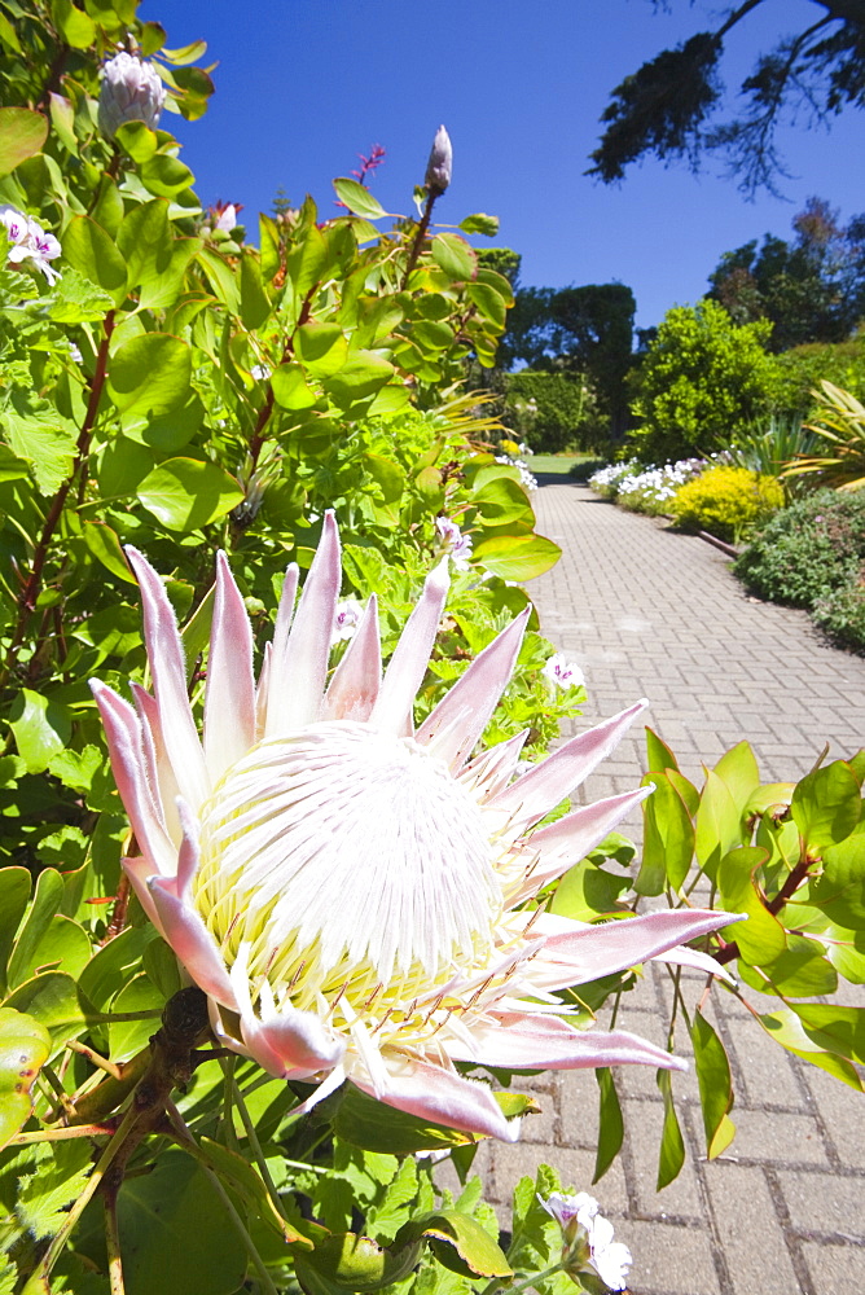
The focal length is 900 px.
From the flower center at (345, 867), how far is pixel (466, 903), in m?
~0.040 meters
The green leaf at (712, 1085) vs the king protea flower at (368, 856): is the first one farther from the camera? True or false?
true
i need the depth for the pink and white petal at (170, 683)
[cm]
~24.8 centimeters
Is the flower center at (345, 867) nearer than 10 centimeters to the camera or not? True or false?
false
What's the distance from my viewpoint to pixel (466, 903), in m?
~0.268 meters
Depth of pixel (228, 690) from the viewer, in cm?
~27.1 centimeters
